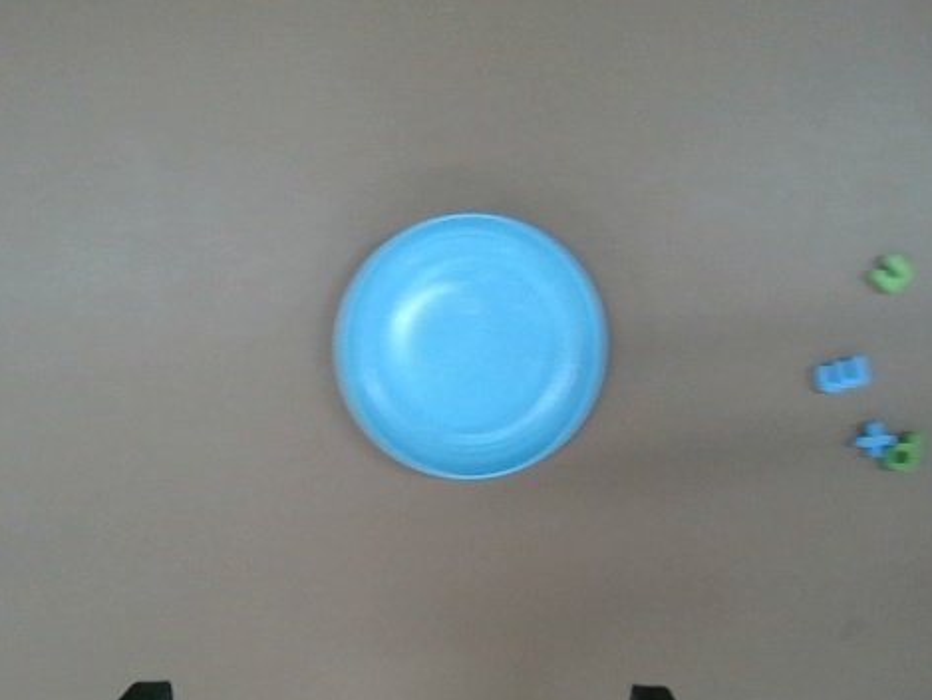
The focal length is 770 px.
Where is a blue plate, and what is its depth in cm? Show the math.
Pixel: (471, 325)
Edges: (334, 347), (605, 347)
Span in the image = 605 − 334 = 271 px
Physical span ≈ 20.3 cm
Distance = focal length × physical span ÷ span in the image = 770 × 20.3 ÷ 271 = 57.7 cm
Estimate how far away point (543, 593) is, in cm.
64.8
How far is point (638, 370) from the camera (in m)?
0.614
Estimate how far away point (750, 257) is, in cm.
60.0
